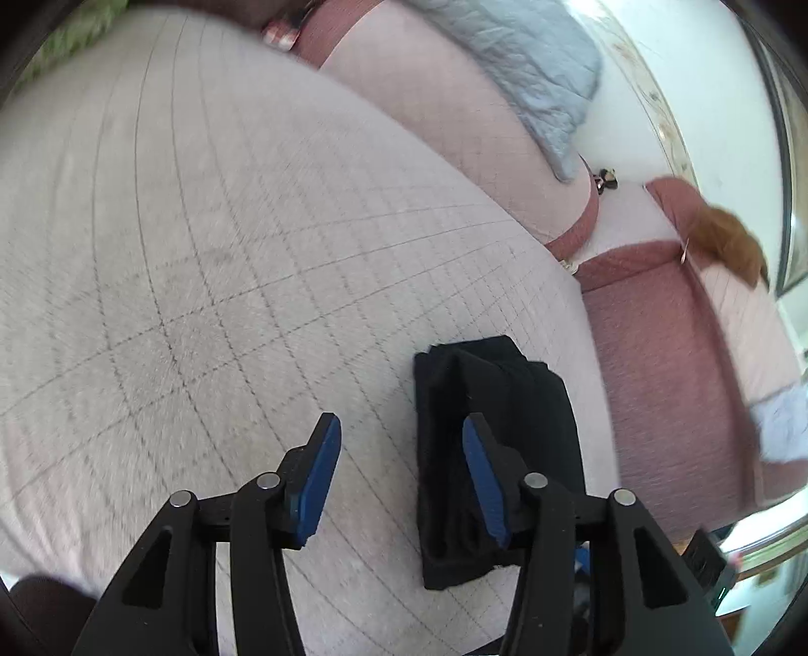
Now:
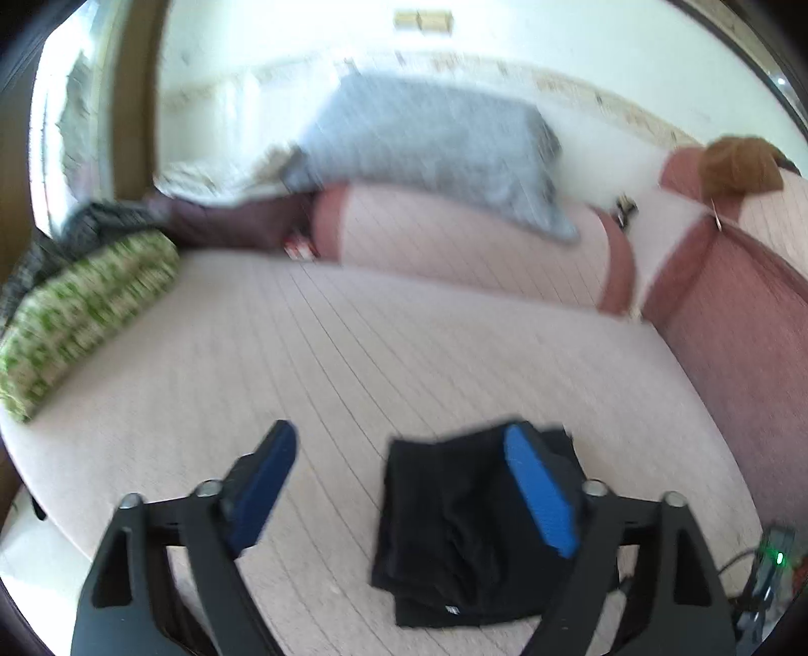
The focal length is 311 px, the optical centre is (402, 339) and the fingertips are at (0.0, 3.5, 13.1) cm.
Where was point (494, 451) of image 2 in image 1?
[513, 374]
